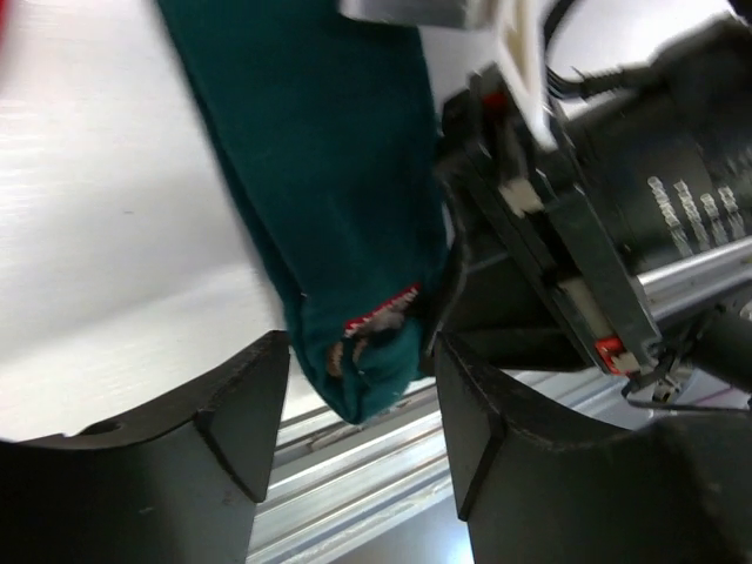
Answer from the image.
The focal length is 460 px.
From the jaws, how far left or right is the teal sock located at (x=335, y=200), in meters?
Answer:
left 0.011
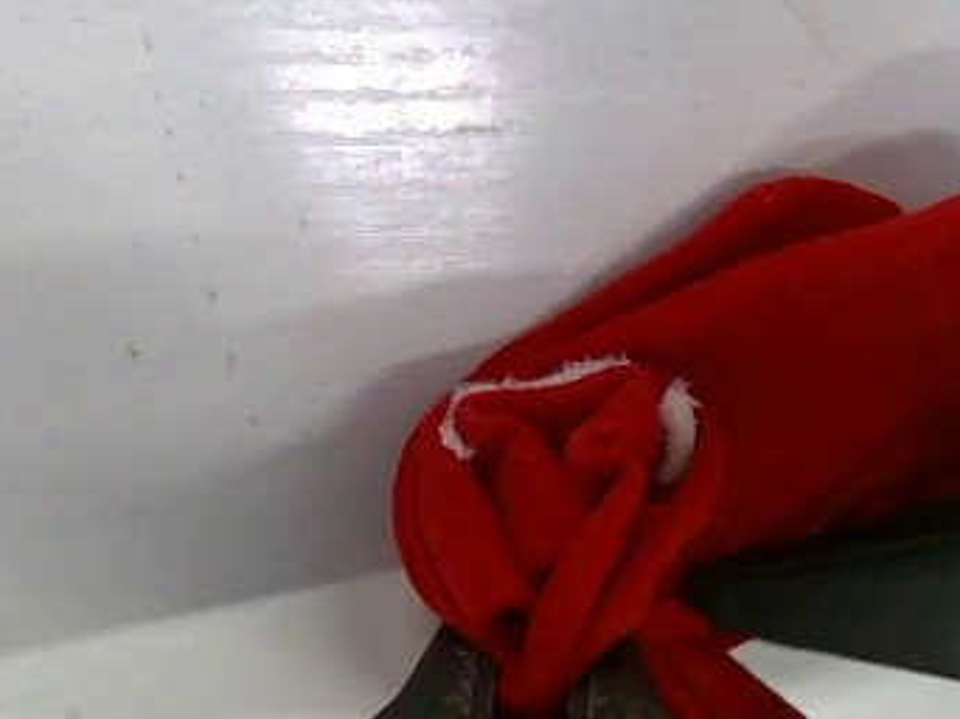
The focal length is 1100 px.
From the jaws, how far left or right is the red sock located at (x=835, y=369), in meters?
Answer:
right 0.039
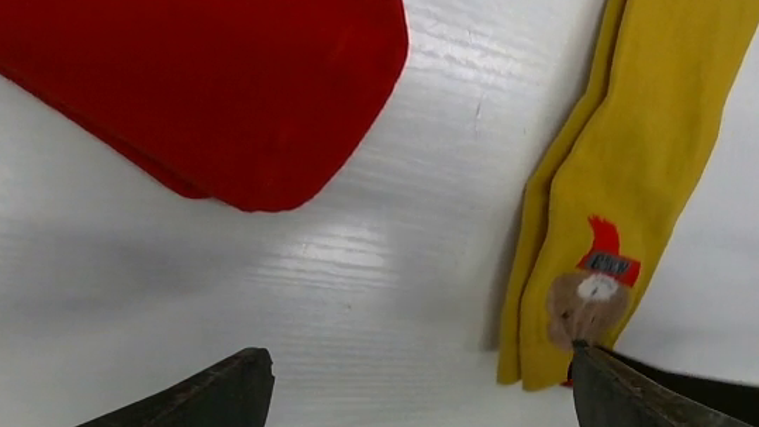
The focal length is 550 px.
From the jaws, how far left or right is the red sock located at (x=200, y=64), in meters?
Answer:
left 0.056
